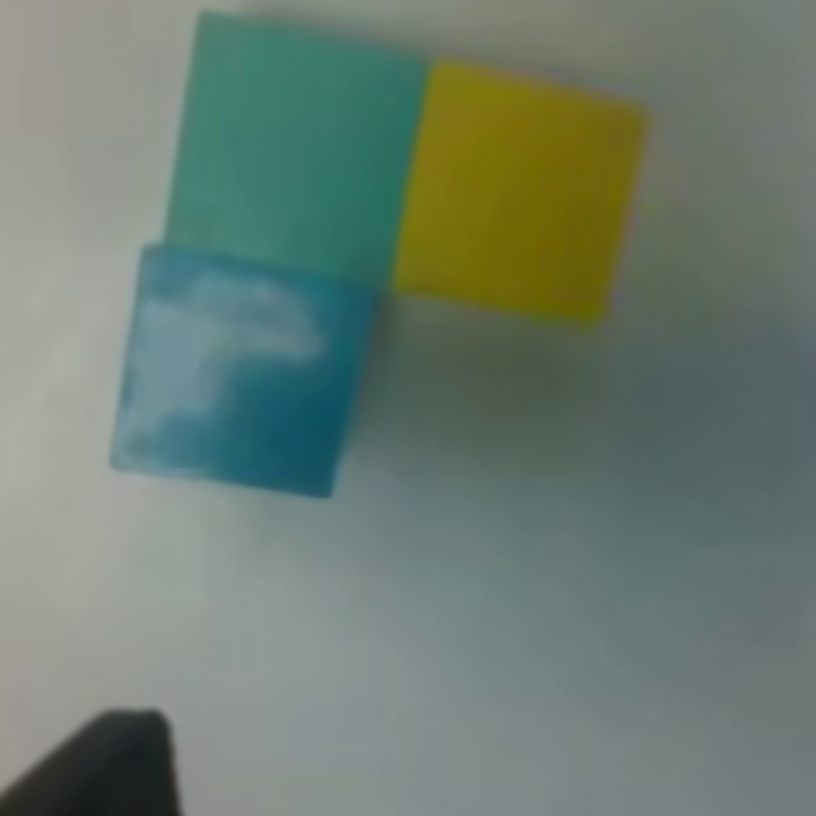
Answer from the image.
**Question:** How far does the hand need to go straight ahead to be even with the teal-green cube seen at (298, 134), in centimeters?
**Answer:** 14.0 centimeters

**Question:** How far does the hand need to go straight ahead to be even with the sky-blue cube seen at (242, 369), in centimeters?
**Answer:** 12.4 centimeters

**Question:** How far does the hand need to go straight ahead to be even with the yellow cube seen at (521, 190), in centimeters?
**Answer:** 14.1 centimeters

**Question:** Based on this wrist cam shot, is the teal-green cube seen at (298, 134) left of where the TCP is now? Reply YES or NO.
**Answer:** YES

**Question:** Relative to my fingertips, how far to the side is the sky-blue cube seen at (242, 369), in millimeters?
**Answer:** 53 millimeters to the left

